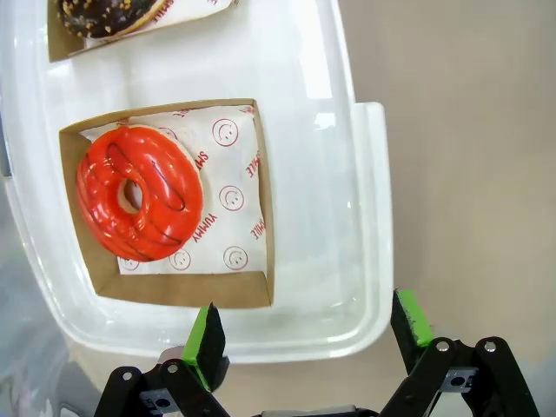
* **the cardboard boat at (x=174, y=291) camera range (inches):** 8.6
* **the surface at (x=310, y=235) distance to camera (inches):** 8.2
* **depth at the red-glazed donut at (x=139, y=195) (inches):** 7.6
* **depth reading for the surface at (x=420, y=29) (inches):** 6.8
